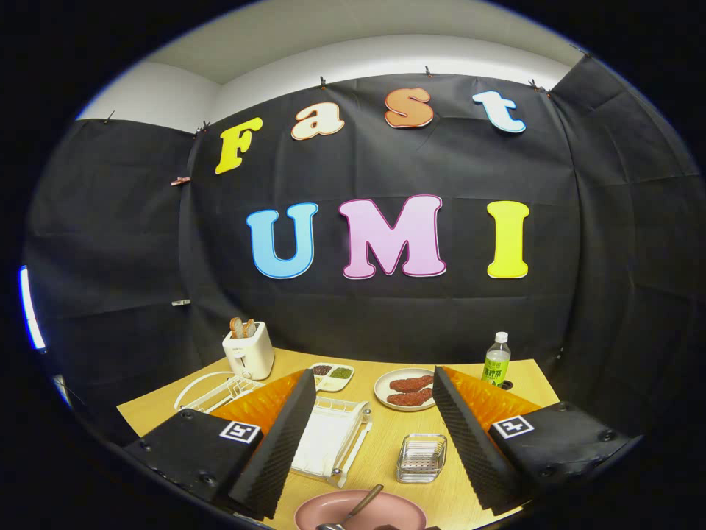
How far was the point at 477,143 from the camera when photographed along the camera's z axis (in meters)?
0.675

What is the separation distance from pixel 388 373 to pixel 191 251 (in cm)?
110.9

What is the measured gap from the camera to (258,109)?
88.4cm

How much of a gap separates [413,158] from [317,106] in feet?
1.671

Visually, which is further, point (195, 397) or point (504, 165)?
point (504, 165)

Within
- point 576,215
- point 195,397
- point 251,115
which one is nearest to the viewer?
point 195,397

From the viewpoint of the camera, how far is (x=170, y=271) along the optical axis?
3.236ft

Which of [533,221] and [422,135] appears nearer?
[533,221]

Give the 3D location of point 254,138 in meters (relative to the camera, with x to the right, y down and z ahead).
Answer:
(-0.462, -0.661, 0.894)

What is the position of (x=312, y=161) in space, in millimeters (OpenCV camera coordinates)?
(-161, -447, 826)

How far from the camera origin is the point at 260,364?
0.645m

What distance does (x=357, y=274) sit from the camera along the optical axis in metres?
0.815

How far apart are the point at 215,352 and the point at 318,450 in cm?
98.7

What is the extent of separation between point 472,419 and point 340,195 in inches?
32.40

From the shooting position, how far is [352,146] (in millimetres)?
784

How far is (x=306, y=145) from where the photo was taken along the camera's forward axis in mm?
828

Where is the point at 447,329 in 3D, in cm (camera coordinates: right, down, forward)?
(32.1, 25.2, 75.2)

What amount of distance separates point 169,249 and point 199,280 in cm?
26.6

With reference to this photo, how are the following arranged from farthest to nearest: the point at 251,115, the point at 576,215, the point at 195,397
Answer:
the point at 251,115 → the point at 576,215 → the point at 195,397

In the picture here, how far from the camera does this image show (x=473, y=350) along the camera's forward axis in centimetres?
73.2

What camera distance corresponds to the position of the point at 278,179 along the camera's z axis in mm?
867

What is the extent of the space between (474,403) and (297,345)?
36.39 inches

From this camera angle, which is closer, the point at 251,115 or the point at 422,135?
the point at 422,135
